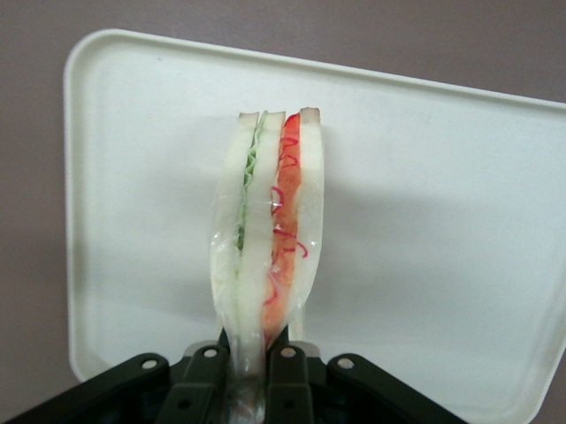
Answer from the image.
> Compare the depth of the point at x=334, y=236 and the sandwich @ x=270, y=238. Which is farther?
point at x=334, y=236
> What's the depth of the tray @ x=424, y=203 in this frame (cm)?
24.7
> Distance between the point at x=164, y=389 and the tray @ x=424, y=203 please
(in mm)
207
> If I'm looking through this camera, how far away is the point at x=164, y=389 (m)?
0.106
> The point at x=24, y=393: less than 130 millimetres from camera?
No.
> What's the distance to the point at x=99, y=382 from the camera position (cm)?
10.1
